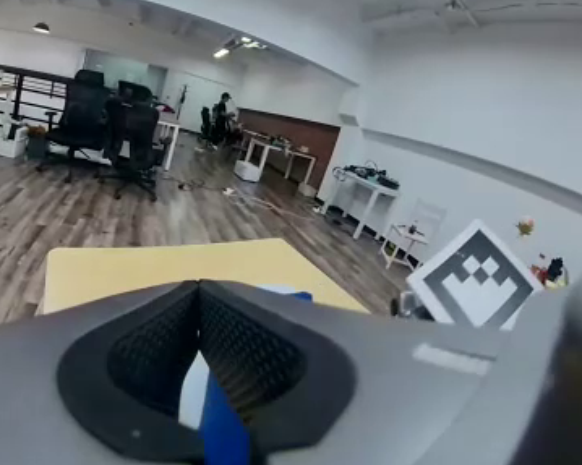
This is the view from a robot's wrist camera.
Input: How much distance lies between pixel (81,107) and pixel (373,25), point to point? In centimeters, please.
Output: 469.2 cm
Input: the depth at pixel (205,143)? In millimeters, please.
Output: 5473 mm
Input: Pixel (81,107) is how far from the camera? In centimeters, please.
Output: 166.5 cm
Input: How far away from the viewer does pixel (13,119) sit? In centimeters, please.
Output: 137.3 cm
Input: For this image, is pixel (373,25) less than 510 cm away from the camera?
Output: Yes
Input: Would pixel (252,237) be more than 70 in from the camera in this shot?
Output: Yes
